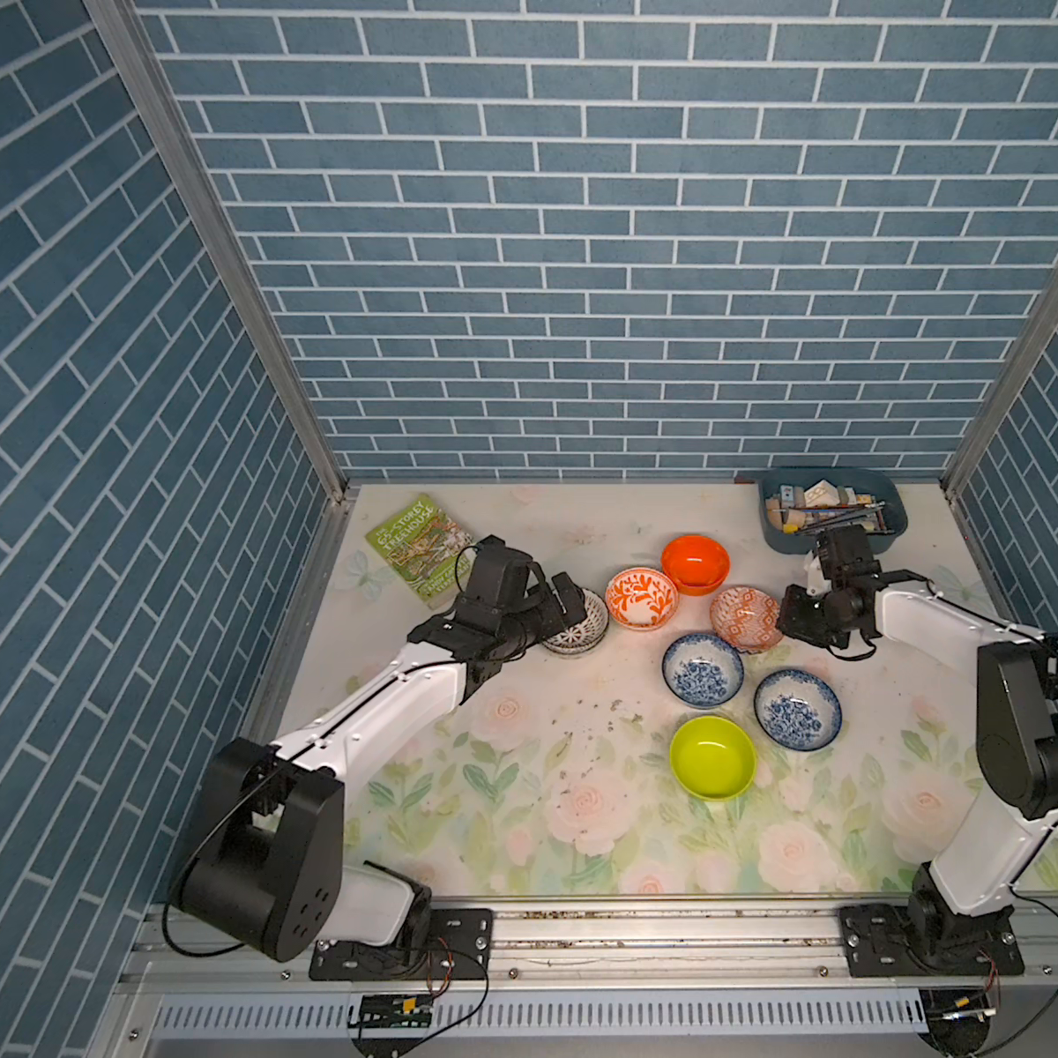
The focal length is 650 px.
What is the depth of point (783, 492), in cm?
117.3
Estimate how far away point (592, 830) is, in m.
0.839
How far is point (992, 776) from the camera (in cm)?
53.2
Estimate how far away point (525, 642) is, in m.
0.758
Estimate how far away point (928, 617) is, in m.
0.622
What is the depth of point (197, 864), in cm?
43.7
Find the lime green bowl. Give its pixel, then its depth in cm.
(715, 758), 89.3 cm
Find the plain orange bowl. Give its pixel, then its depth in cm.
(694, 564), 108.0 cm
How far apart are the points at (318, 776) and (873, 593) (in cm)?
55.3
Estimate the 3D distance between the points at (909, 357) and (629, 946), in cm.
95.4
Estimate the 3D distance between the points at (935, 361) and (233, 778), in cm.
110.5
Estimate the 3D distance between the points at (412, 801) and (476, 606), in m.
0.353
